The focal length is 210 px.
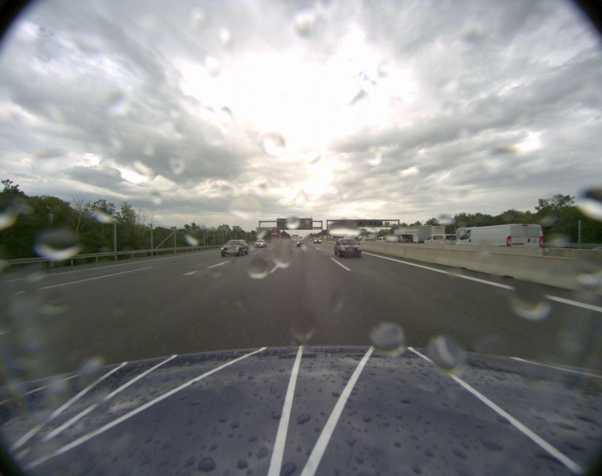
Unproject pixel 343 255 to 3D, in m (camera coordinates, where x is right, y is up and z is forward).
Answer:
(3.42, -1.22, 17.64)

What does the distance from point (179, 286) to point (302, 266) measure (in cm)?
615

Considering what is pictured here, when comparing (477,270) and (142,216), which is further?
(142,216)

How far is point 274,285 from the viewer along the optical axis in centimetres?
752

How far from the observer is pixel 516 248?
1127 cm

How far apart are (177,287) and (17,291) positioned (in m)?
6.09

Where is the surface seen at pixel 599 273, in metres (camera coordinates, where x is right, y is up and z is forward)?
(7.05, -0.79, 5.01)

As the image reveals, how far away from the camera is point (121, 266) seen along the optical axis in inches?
596

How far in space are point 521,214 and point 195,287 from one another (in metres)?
95.5

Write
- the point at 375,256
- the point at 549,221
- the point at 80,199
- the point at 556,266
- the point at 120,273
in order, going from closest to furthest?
the point at 556,266, the point at 120,273, the point at 375,256, the point at 80,199, the point at 549,221

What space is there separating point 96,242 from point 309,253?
54341mm

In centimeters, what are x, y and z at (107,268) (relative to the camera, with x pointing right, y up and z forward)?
(-1303, -187, 1414)

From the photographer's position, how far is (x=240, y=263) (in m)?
14.6

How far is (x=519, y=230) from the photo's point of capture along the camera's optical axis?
12.5 m

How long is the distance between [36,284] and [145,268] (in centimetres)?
476

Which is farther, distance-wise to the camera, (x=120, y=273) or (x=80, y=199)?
(x=80, y=199)

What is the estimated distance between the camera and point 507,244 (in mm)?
12914

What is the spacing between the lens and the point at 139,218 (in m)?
64.0

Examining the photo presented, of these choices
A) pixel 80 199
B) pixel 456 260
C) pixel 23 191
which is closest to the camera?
pixel 456 260

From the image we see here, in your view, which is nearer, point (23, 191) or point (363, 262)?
point (363, 262)

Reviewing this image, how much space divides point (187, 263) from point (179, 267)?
97.4 inches

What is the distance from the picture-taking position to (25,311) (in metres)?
5.40

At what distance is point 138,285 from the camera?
26.6ft
